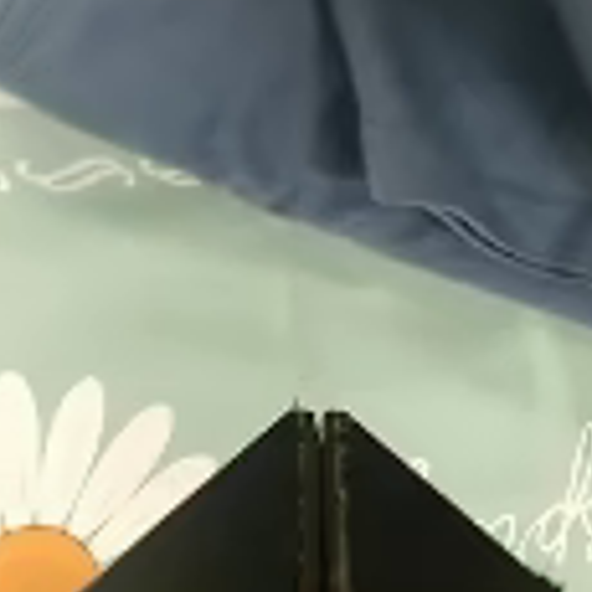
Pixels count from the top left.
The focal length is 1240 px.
Along the camera's viewing axis, the point at <59, 280> is 13.2in out.
Along the camera's viewing axis, the point at <177, 28> is 13.8in out.
Along the camera's viewing axis, the point at <157, 378> is 13.6in out.
